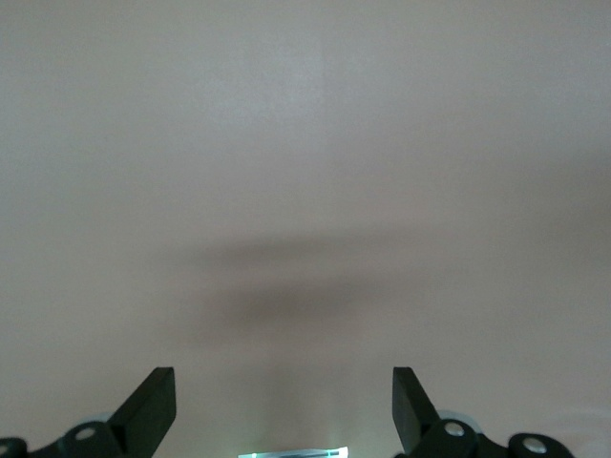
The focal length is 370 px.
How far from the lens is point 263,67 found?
516 millimetres

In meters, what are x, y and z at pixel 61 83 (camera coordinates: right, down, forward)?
(-0.344, -0.209, 0.510)

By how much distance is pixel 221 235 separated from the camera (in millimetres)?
569

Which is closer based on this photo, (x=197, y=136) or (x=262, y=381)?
(x=197, y=136)

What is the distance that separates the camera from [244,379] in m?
0.629

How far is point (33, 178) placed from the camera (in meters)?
0.538

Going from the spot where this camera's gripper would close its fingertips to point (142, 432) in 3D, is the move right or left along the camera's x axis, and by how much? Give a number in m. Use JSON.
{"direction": "left", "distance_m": 0.046}

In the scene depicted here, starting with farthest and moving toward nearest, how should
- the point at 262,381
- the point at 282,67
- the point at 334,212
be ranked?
1. the point at 262,381
2. the point at 334,212
3. the point at 282,67

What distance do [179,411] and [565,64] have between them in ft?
2.697

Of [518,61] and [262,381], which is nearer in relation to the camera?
[518,61]

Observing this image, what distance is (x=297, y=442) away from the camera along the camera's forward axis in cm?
66.3

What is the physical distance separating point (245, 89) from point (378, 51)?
194 millimetres

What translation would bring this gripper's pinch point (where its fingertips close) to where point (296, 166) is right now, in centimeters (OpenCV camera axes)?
(-0.8, -16.1, 38.6)

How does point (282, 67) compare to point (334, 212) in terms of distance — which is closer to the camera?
point (282, 67)

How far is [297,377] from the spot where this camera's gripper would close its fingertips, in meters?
0.503

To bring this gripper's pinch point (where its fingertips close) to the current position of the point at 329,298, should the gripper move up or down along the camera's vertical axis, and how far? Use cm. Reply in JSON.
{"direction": "down", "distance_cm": 4.3}

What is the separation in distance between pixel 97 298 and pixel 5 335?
0.542ft

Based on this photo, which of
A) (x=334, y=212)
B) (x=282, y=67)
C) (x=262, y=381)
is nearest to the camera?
(x=282, y=67)

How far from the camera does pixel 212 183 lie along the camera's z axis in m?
0.551

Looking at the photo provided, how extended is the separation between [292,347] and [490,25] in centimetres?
57.0

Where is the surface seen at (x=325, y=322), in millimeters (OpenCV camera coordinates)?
(27, 148, 610)

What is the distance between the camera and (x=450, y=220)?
0.578 metres

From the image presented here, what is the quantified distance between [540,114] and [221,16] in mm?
482

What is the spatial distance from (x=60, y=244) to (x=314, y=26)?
0.496m

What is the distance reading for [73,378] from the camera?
61.5 centimetres

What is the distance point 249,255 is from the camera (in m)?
0.578

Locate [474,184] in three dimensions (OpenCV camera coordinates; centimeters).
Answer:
(25.6, -7.5, 56.7)
